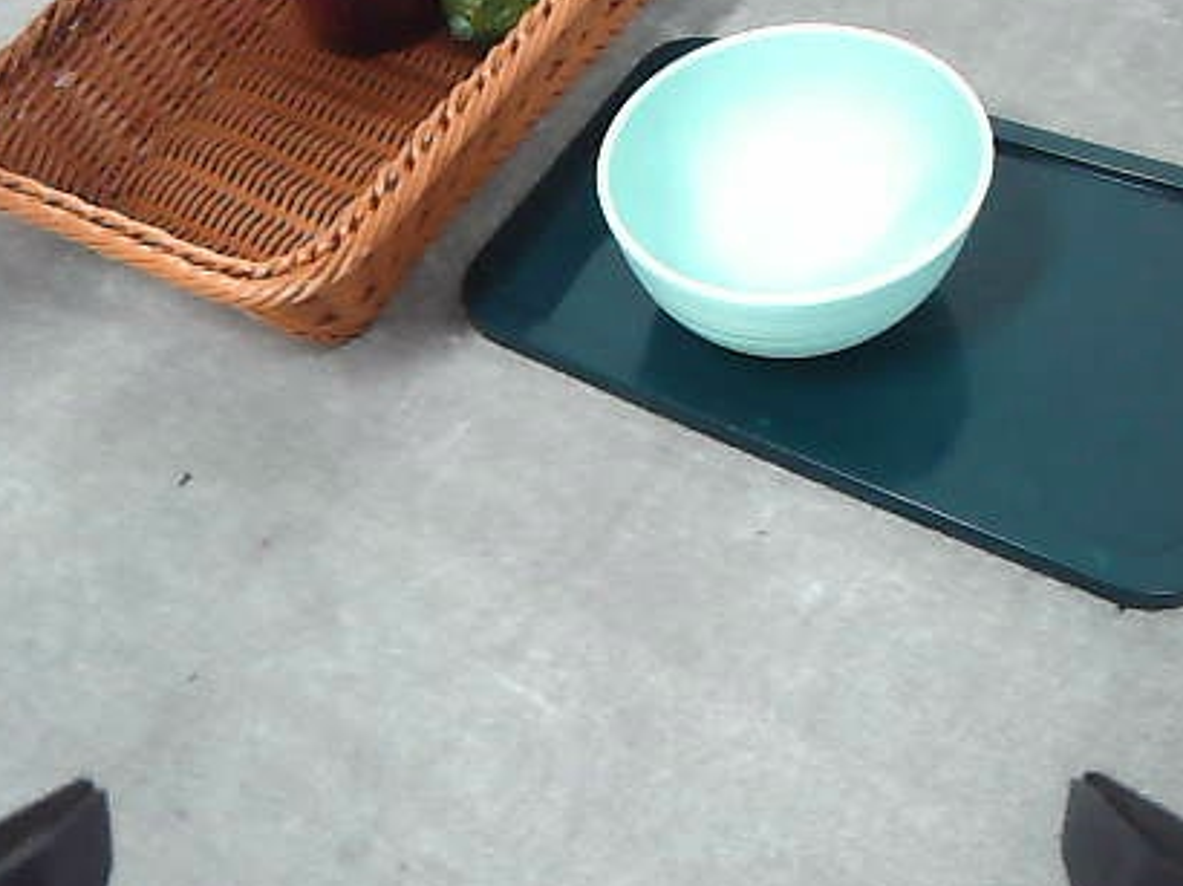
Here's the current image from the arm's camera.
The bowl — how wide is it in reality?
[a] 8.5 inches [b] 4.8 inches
b
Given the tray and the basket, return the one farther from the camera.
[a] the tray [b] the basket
b
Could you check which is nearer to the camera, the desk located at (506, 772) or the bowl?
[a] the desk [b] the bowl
a
